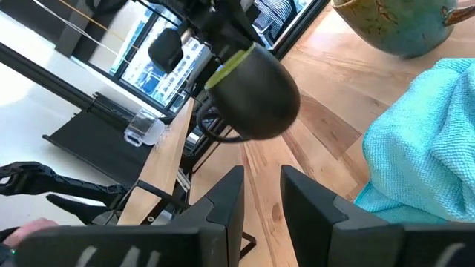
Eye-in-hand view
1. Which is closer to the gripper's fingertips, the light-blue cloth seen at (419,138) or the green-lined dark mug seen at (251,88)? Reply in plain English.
The light-blue cloth is the nearer one.
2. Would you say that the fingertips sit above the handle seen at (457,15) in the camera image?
No.
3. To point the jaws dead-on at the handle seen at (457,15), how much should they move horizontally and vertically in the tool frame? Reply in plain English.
It's 198 mm right and 83 mm up in the gripper's frame.
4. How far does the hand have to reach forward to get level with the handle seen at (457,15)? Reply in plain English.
Around 163 mm to go.
